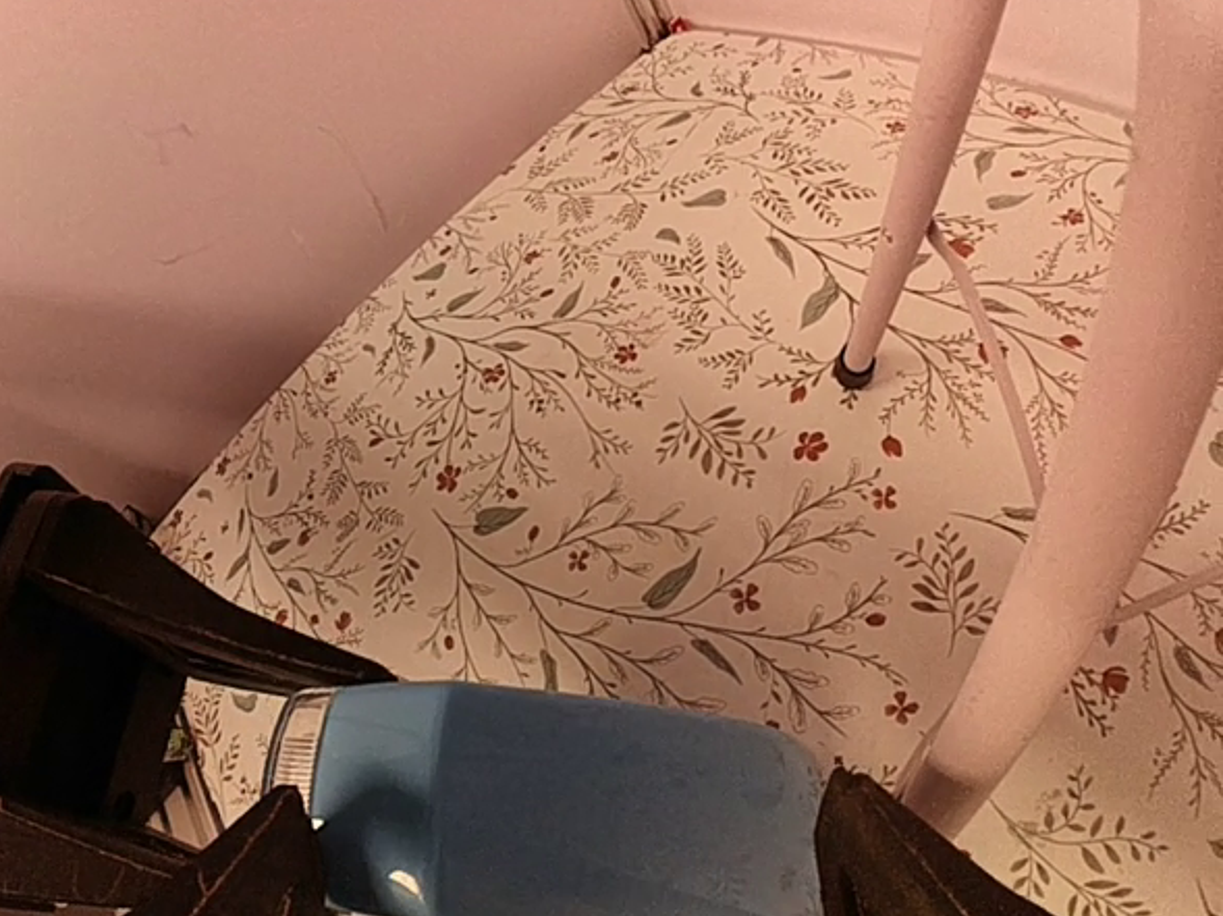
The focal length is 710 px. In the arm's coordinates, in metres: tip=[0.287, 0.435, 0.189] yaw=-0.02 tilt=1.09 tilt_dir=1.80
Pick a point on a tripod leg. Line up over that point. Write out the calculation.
Tripod leg: at (962, 25)
Spot straight below the gripper: (576, 825)
Offset right in the picture ≈ 0.097 m
Offset up in the picture ≈ 0.110 m
Picture right, in the arm's axes = (cos(yaw), sin(yaw)) = (cos(-0.02), sin(-0.02)) = (1.000, -0.020)
Picture up, in the arm's axes = (-sin(yaw), cos(yaw)) = (0.020, 1.000)
Move = offset right · picture right + offset up · picture up = 0.097 · (1.000, -0.020) + 0.110 · (0.020, 1.000) = (0.099, 0.108) m
New position = tip + move = (0.287, 0.435) + (0.099, 0.108) = (0.386, 0.543) m
Length of the move = √(0.099² + 0.108²) = 0.147 m
Already lined up (within 0.02 m)? 0.147 ≥ 0.02, so no
